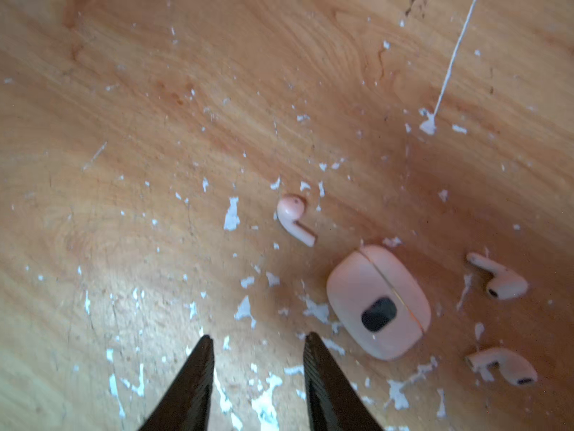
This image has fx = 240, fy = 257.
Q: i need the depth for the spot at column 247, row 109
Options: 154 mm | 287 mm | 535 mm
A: 154 mm
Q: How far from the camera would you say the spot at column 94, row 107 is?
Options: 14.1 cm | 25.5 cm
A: 14.1 cm
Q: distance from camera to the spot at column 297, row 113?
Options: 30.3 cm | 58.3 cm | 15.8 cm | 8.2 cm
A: 15.8 cm
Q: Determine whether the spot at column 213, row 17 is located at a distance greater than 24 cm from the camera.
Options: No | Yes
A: No
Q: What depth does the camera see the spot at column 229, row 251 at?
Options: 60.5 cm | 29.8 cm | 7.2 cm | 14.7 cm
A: 14.7 cm
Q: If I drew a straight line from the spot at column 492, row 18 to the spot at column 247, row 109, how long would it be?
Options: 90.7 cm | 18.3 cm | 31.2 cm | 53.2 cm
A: 18.3 cm
